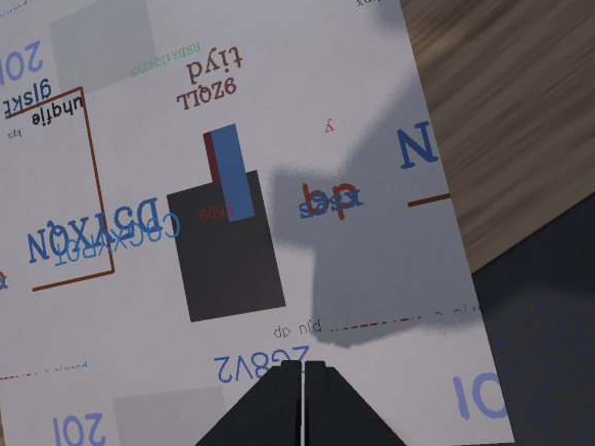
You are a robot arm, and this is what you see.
Tell me how far the end effector's fingertips are from the sheet of paper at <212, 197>.
=> 0.076 meters
What forward distance along the gripper's axis separates the fingertips from the point at <55, 445>?
=> 0.055 meters
What move in the gripper's own frame would carry the fingertips to the point at <573, 274>?
=> 0.081 meters to the right / 0.030 meters up / 0.013 meters forward
How much lateral travel brings the tool tip in line with the point at <55, 445>?
=> 0.108 meters to the left
sideways + vertical offset from gripper axis to the point at <89, 172>
=> 0.092 meters to the left / 0.063 meters up
How much more forward travel do the fingers need to be level with the point at <89, 172>?
=> 0.059 meters
